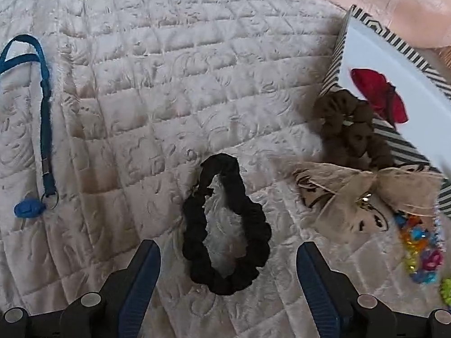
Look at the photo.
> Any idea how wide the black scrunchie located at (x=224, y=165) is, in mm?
around 49 mm
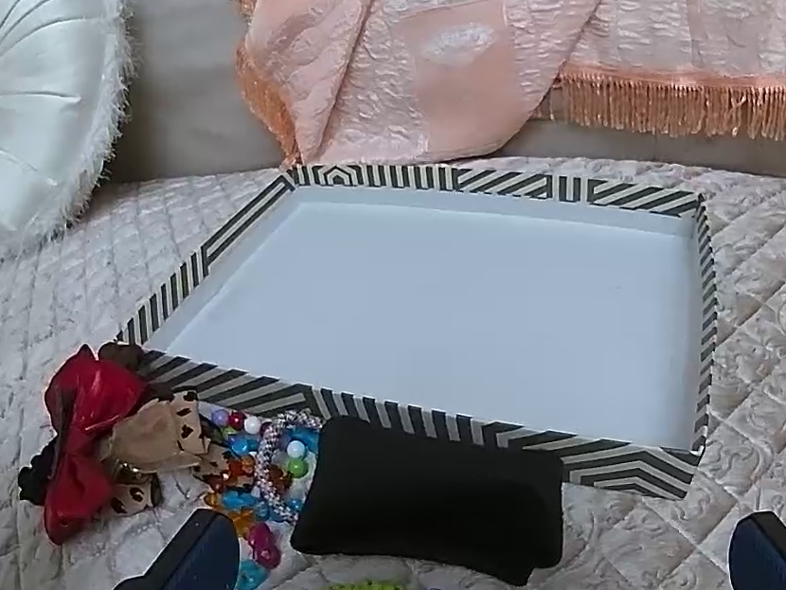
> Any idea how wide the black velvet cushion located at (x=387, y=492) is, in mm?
around 48 mm
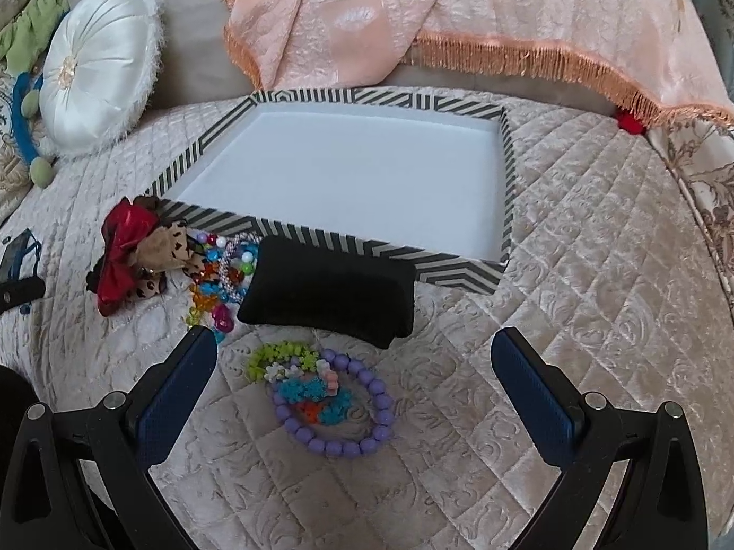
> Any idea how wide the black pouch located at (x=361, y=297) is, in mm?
around 48 mm
